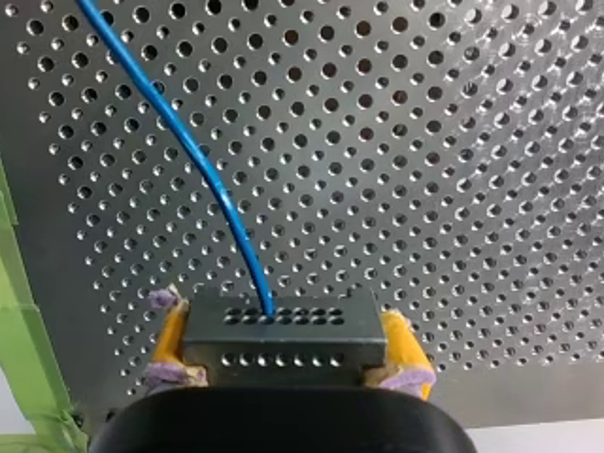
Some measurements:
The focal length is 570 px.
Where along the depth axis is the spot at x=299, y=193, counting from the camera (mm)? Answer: 365 millimetres
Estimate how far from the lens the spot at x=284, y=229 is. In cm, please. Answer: 37.9 centimetres
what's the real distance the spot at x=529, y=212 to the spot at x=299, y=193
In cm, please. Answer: 15.1 centimetres
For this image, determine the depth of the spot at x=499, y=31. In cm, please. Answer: 32.5 centimetres
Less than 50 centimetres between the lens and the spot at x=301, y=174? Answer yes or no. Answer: yes
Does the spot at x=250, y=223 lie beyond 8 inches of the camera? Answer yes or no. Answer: yes
